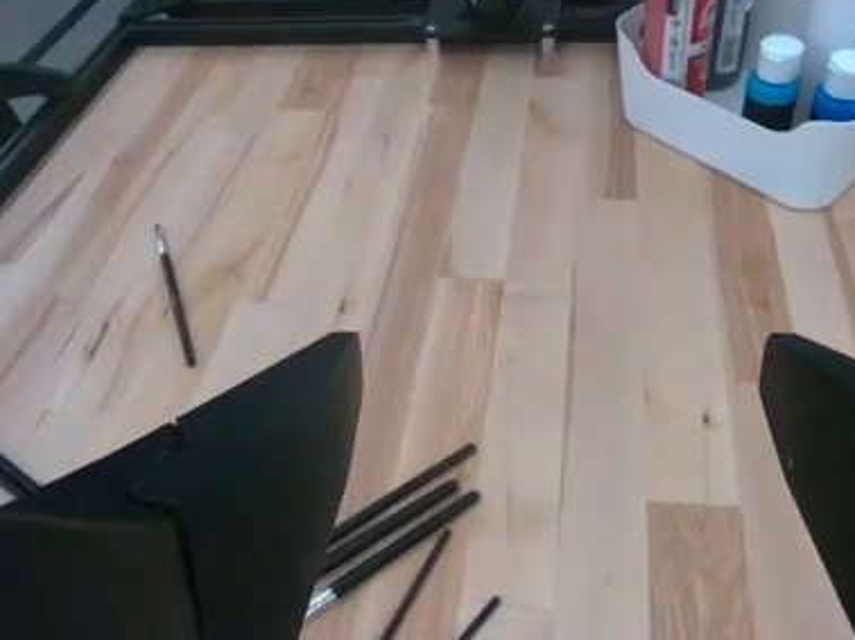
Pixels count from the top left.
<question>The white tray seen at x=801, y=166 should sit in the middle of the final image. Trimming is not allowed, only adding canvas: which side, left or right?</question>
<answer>right</answer>
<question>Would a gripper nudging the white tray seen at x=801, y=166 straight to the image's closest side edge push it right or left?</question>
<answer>right</answer>
